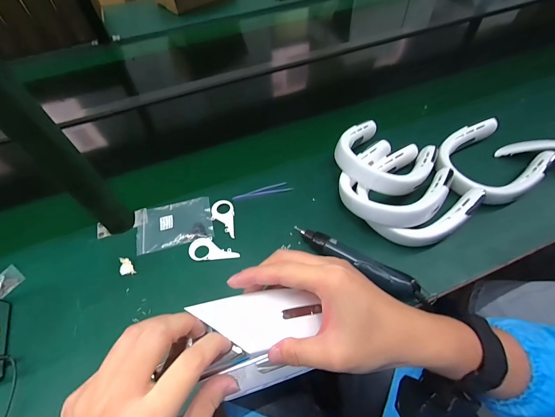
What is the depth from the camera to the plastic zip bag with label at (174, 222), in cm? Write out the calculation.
Edges: (136, 235), (212, 220)
True size across the view ≈ 15.8 cm
Apparent size = √((212 - 136)² + (235 - 220)²) = 77 px
Focal length ≈ 280 px
Distance = focal length × true size / apparent size = 280 × 15.8 / 77 = 57.5 cm
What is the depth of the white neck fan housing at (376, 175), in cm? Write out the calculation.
Edges: (338, 141), (426, 178)
True size across the view ≈ 20.2 cm
Apparent size = √((426 - 338)² + (178 - 141)²) = 95 px
Distance = focal length × true size / apparent size = 280 × 20.2 / 95 = 59.5 cm
